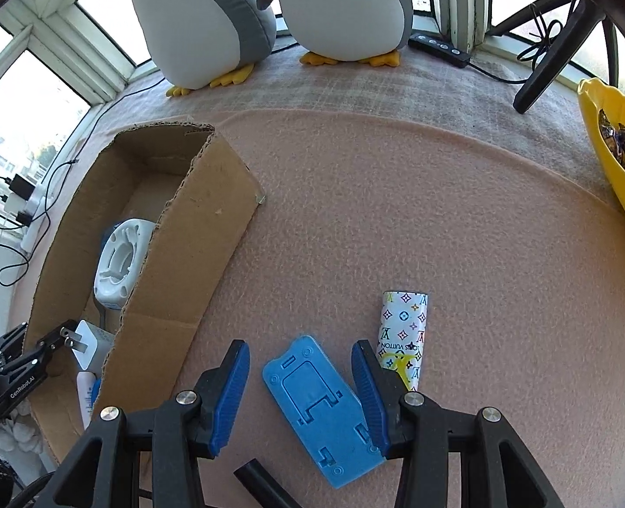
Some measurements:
The spot at pixel <175, 326> and the flat blue phone stand at pixel <315, 410> sit about 0.09 meters from each other.
From the viewpoint of this photo, the spot at pixel <318, 175> is 0.18 meters away.
Going straight from the pink felt counter at pixel <451, 218> to the spot at pixel <318, 175> covers 0.09 meters.
The distance from the camera to the flat blue phone stand at pixel <315, 410> is 0.11 meters.
Between the spot at pixel <167, 444> and the spot at pixel <449, 183>, the distance is 0.18 meters.
The photo places the spot at pixel <167, 444> at a depth of 0.05 meters.
